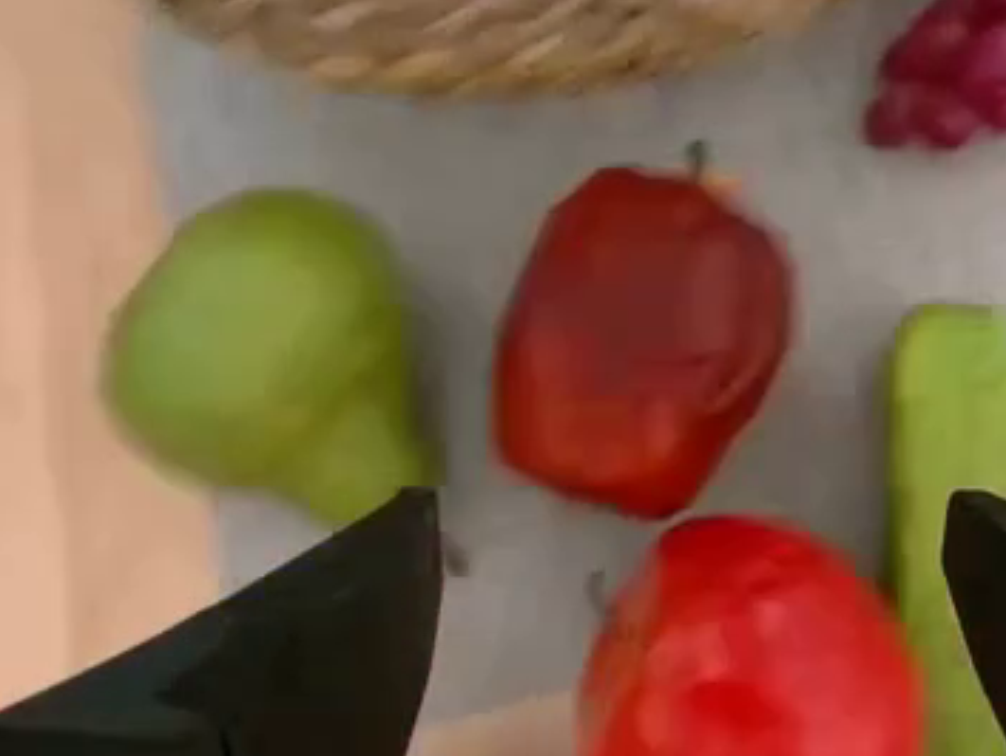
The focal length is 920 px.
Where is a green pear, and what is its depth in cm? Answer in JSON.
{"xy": [268, 356], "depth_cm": 20.7}
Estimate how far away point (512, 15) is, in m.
0.208
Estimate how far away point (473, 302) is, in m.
0.276
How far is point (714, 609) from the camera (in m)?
0.176
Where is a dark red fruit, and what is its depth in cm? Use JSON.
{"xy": [643, 333], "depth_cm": 20.3}
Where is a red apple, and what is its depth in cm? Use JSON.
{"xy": [751, 689], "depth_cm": 17.0}
